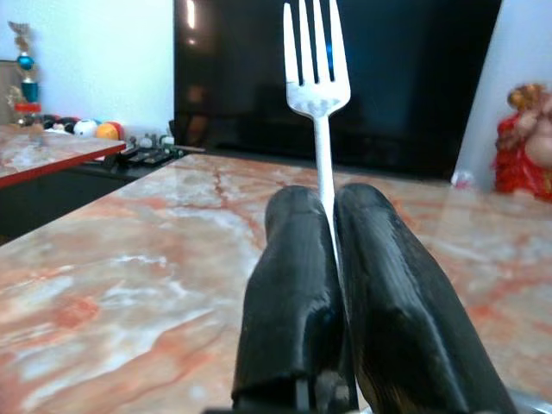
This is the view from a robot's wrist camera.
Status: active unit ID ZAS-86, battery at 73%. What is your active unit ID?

My active unit ID is ZAS-86.

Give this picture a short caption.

Fork held upright in a black gripper

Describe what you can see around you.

My two black gripper fingers are holding a fork upright over a glossy surface with a pink, orange and white marbled pattern. Behind it is a large dark panel against a pale wall. A trophy-like object and some colorful balls are on the left, and a red and gold figurine is on the right.

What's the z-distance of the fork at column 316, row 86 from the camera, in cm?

~12.1 centimeters

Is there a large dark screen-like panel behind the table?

Yes, a large dark, glossy panel stands behind the table.

